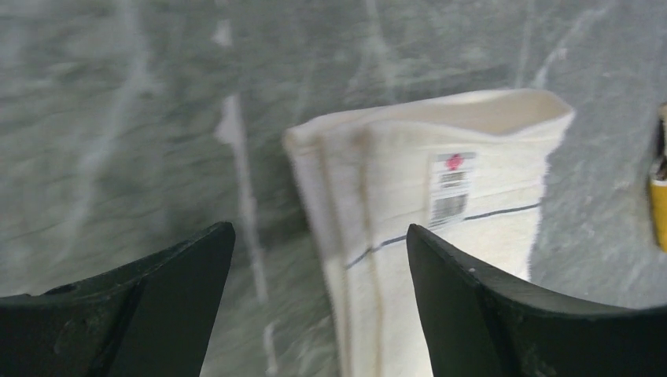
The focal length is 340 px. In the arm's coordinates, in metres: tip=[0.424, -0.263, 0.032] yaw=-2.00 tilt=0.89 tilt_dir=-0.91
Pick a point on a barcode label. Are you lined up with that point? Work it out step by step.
Barcode label: pixel (452, 165)
Where the gripper would land if lowered vertically: (296, 219)
Offset right in the picture ≈ 0.080 m
Offset up in the picture ≈ 0.027 m
Picture right, in the arm's axes = (cos(yaw), sin(yaw)) = (cos(-2.00), sin(-2.00)) = (-0.416, -0.909)
Picture up, in the arm's axes = (-sin(yaw), cos(yaw)) = (0.909, -0.416)
Move = offset right × picture right + offset up × picture up = 0.080 × (-0.416, -0.909) + 0.027 × (0.909, -0.416) = (-0.009, -0.084) m
New position = tip + move = (0.424, -0.263) + (-0.009, -0.084) = (0.415, -0.347) m
Length of the move = √((-0.009)² + (-0.084)²) = 0.084 m
Lined up (within 0.02 m)? 0.084 ≥ 0.02, so no
